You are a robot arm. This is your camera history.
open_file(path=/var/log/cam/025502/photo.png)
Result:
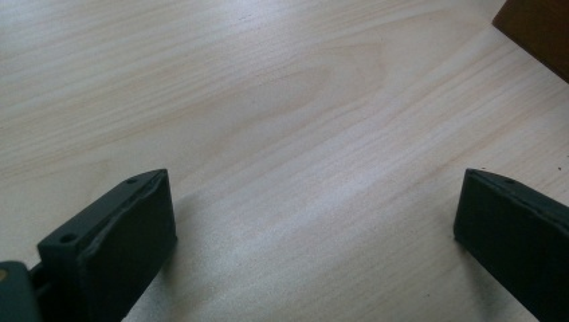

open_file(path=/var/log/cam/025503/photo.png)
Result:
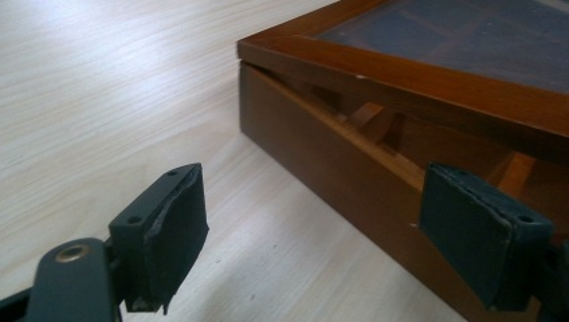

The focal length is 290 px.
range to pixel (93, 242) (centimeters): 6.2
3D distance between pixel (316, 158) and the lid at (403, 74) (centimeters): 6.1
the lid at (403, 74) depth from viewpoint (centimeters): 10.1
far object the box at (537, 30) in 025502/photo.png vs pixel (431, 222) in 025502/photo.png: box at (537, 30) in 025502/photo.png
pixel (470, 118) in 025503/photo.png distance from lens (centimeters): 8.4
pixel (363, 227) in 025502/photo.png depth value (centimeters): 10.3
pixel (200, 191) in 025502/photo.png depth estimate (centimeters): 10.8
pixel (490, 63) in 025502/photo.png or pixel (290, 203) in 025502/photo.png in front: pixel (290, 203) in 025502/photo.png
